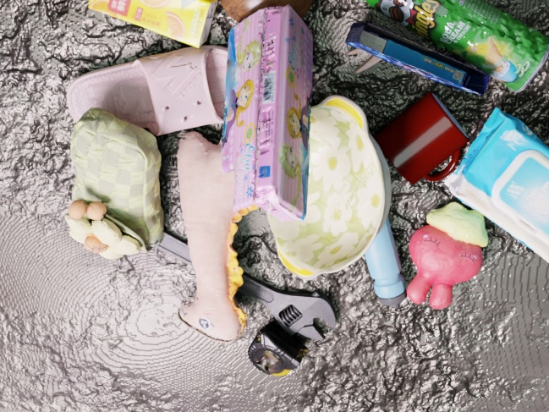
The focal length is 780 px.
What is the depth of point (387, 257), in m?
0.94
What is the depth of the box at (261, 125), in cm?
85.1
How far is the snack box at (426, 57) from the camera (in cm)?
85.5
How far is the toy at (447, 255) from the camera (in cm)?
94.2
